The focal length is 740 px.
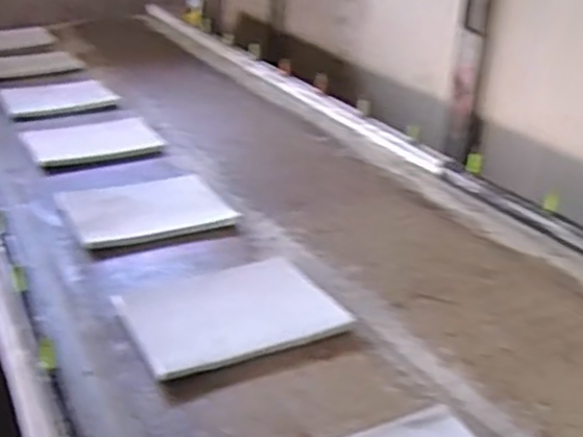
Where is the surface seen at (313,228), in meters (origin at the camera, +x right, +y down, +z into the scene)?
(0.033, 0.020, 1.250)

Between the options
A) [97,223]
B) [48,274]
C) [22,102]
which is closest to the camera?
[48,274]

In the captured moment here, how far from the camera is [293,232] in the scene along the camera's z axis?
1235 millimetres

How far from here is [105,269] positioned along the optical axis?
1.100 meters

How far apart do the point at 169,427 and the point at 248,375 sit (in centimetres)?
12.6

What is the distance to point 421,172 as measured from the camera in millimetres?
1522

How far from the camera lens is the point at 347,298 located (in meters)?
1.035

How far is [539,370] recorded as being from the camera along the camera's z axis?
92.2cm

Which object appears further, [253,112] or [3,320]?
[253,112]

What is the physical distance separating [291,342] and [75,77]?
133.1 cm

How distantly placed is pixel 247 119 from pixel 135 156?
34.9 centimetres

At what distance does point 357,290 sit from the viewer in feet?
3.475

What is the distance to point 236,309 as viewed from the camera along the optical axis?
97.5cm

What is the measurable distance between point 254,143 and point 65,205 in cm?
52.9

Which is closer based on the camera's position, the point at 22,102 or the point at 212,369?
the point at 212,369

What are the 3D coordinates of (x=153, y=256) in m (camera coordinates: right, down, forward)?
(-0.222, 0.061, 1.155)

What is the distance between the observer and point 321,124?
1764 mm

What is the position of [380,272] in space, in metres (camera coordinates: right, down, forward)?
(0.128, 0.083, 1.121)

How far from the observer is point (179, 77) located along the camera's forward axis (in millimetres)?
2095

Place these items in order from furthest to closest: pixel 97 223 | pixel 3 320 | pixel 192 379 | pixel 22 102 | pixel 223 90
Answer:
pixel 223 90, pixel 22 102, pixel 97 223, pixel 3 320, pixel 192 379

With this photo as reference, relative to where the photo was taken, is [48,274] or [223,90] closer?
[48,274]

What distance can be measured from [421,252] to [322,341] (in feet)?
1.041

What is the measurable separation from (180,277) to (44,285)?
7.80 inches
